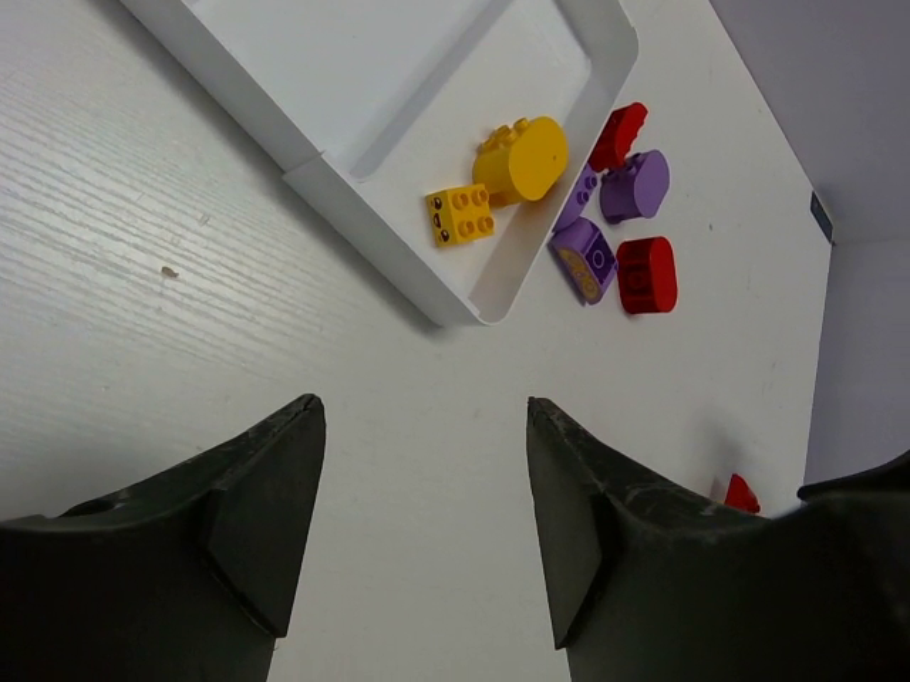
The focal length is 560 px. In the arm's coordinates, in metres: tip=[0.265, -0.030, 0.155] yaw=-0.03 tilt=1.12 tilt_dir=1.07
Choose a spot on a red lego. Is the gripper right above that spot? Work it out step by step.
Red lego: at (623, 124)
Spot straight below the gripper: (221, 393)
Offset right in the image ≈ 0.277 m
Offset up in the image ≈ 0.196 m
Image right, in the arm's axes = (cos(yaw), sin(yaw)) = (cos(-0.03), sin(-0.03)) = (1.000, -0.030)
Image up, in the arm's axes = (-sin(yaw), cos(yaw)) = (0.030, 1.000)
Move = offset right * image right + offset up * image up = 0.277 * (1.000, -0.030) + 0.196 * (0.030, 1.000) = (0.283, 0.188) m
Target = tip + move = (0.265, -0.030) + (0.283, 0.188) = (0.548, 0.158) m
Length of the move = sqrt(0.283^2 + 0.188^2) = 0.340 m
Lined up (within 0.02 m)? 0.340 >= 0.02, so no
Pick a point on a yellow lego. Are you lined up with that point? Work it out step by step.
Yellow lego: at (459, 209)
Spot straight below the gripper: (221, 393)
Offset right in the image ≈ 0.122 m
Offset up in the image ≈ 0.104 m
Image right, in the arm's axes = (cos(yaw), sin(yaw)) = (cos(-0.03), sin(-0.03)) = (1.000, -0.030)
Image up, in the arm's axes = (-sin(yaw), cos(yaw)) = (0.030, 1.000)
Move = offset right * image right + offset up * image up = 0.122 * (1.000, -0.030) + 0.104 * (0.030, 1.000) = (0.125, 0.100) m
Target = tip + move = (0.265, -0.030) + (0.125, 0.100) = (0.390, 0.070) m
Length of the move = sqrt(0.125^2 + 0.100^2) = 0.160 m
Lined up (within 0.02 m)? 0.160 >= 0.02, so no
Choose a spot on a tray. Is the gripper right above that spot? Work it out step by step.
Tray: at (371, 100)
Spot straight below the gripper: (221, 393)
Offset right in the image ≈ 0.072 m
Offset up in the image ≈ 0.159 m
Image right, in the arm's axes = (cos(yaw), sin(yaw)) = (cos(-0.03), sin(-0.03)) = (1.000, -0.030)
Image up, in the arm's axes = (-sin(yaw), cos(yaw)) = (0.030, 1.000)
Move = offset right * image right + offset up * image up = 0.072 * (1.000, -0.030) + 0.159 * (0.030, 1.000) = (0.077, 0.157) m
Target = tip + move = (0.265, -0.030) + (0.077, 0.157) = (0.342, 0.127) m
Length of the move = sqrt(0.077^2 + 0.157^2) = 0.175 m
Lined up (within 0.02 m)? 0.175 >= 0.02, so no
